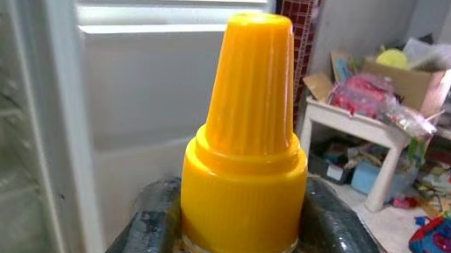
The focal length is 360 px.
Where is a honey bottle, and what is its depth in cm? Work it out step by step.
Pixel: (242, 230)
Edges: (181, 198), (302, 204)
Span in pixels = √((302 - 181)² + (204 - 198)²) = 121 px
Real span ≈ 2.7 cm
Depth = focal length · real span / span in pixels = 360 · 2.7 / 121 = 8.0 cm
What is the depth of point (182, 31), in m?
0.56
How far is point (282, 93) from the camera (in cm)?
6.6
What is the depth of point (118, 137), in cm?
62.8
